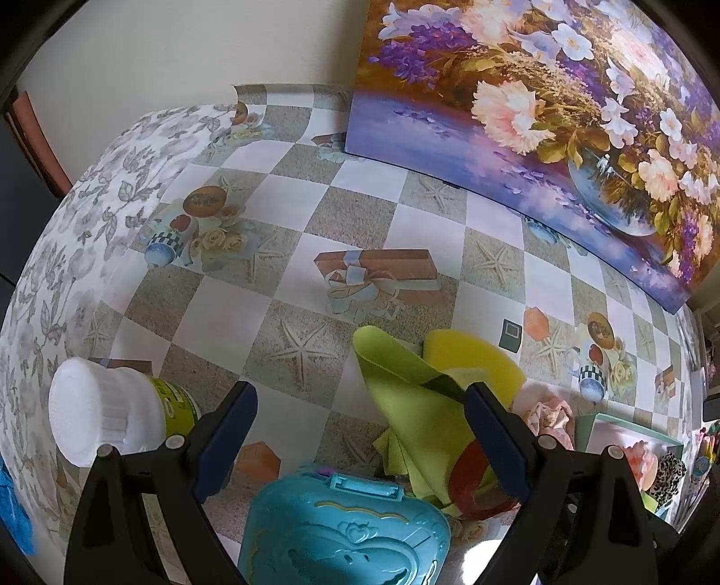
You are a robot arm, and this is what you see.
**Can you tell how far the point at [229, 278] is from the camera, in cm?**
20.3 cm

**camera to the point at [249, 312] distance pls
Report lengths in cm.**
19.5 cm

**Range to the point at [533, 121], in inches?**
7.0 in

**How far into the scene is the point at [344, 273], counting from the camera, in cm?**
21.1 cm

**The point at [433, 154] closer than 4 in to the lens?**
No

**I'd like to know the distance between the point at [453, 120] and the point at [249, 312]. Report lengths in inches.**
9.9 in

